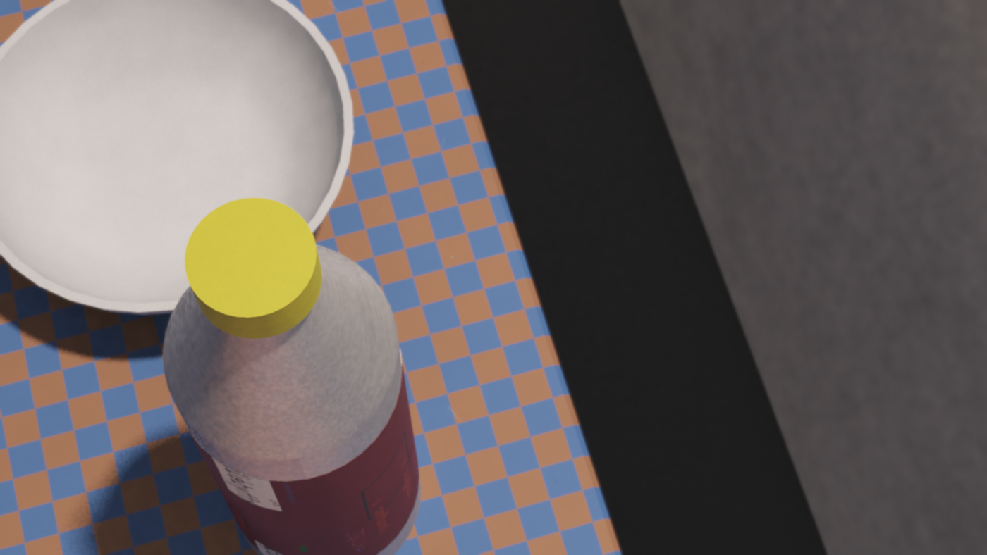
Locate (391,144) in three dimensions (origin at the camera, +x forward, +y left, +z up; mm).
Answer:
(610, 36, 48)

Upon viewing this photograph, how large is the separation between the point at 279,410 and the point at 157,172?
20.8cm

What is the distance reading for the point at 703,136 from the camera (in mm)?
1197

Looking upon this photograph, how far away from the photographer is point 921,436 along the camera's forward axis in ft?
2.981

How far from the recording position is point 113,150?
0.605 m

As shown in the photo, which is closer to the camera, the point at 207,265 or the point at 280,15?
the point at 207,265

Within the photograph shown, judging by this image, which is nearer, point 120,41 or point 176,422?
point 176,422

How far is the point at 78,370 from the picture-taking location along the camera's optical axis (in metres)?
0.576

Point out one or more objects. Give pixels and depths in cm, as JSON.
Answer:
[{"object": "bowl", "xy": [158, 136], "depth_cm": 60.7}]

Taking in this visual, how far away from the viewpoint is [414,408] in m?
0.570

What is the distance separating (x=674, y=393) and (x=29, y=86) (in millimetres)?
698

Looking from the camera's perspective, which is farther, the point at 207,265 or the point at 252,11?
the point at 252,11

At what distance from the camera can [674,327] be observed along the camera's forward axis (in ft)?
4.040

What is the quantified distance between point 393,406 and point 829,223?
1.856 feet

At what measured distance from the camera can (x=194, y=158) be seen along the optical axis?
604 millimetres

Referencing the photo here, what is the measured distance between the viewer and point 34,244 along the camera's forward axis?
0.573 meters

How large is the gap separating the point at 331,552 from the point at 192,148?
0.168 metres

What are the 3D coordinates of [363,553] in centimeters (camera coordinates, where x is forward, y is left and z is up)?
(52.5, 4.0, -8.5)
